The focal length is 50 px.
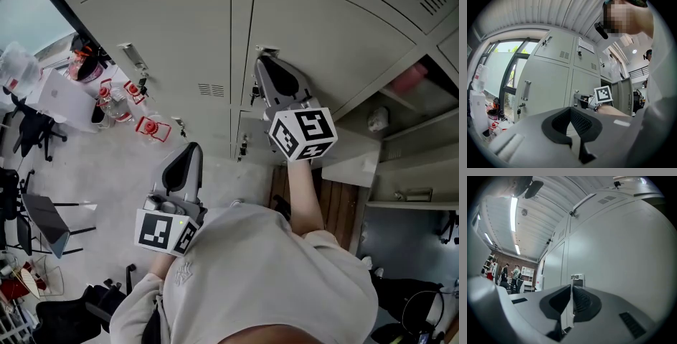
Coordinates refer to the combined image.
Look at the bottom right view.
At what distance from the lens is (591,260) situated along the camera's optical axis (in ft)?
0.31

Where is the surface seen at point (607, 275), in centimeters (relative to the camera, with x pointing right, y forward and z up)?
(5.5, 6.6, -2.5)

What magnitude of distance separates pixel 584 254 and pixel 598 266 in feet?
0.14

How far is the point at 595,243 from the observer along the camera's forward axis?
0.320 ft

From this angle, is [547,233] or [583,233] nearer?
[583,233]

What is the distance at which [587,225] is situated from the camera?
130mm

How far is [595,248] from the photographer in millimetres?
95

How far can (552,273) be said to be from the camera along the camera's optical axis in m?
0.21

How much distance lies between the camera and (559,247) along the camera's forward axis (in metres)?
0.23

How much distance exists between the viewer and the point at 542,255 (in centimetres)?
313.0

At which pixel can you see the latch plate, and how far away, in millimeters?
[577, 276], 105 millimeters

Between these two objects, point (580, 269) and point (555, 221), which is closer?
point (580, 269)

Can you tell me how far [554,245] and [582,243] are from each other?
0.24 metres

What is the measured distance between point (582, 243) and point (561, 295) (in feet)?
0.41

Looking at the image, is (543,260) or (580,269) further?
(543,260)

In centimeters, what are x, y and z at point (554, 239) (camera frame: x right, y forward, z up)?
(-14.7, 37.1, 17.1)

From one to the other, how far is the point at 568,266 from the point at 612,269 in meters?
0.11

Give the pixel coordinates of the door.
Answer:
(624, 248)

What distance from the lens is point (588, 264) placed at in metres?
0.10
